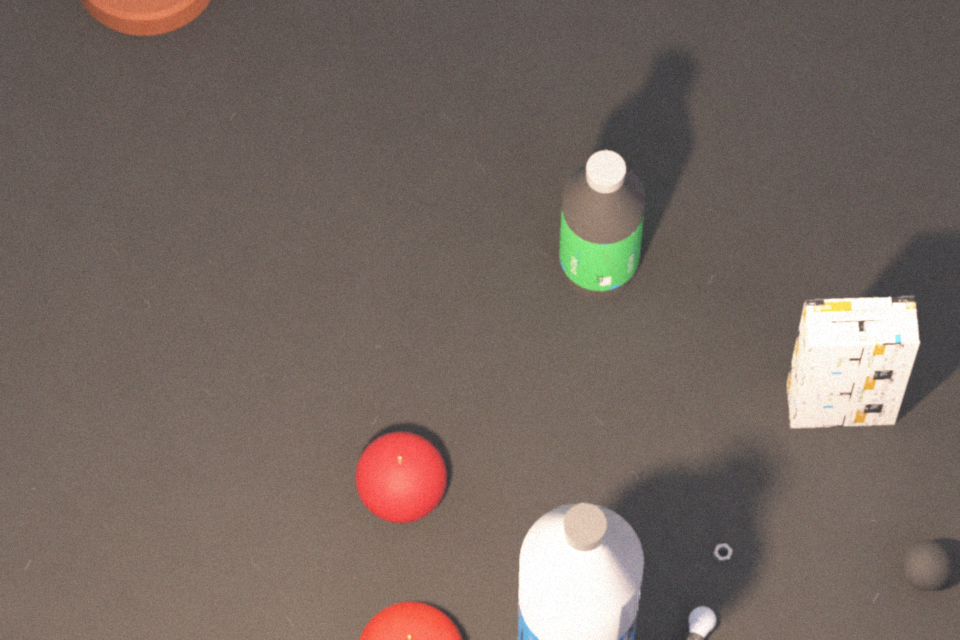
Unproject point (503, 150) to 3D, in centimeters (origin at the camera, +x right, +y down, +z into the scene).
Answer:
(1.9, -14.0, 275.4)

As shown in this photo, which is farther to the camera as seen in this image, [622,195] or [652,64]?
[652,64]

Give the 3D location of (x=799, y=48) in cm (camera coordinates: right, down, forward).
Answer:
(26.8, -22.8, 279.1)

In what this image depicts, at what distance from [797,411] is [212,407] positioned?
18.35 inches

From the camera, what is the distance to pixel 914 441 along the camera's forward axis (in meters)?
2.652

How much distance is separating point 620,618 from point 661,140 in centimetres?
52.6

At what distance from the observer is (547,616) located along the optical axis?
7.763 ft

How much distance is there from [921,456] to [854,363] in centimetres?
15.0

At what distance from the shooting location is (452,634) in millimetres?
2524

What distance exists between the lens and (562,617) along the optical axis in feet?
7.717

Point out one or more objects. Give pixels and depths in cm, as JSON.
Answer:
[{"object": "box", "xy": [852, 361], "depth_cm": 253.1}]

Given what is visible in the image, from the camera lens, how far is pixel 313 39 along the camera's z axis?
2795 mm

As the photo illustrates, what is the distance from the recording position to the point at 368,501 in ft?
8.488

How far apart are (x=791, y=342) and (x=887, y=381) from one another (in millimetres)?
134

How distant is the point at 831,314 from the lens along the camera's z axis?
98.84 inches

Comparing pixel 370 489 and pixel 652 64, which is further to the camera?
pixel 652 64

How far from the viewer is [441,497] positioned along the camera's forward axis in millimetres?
2599
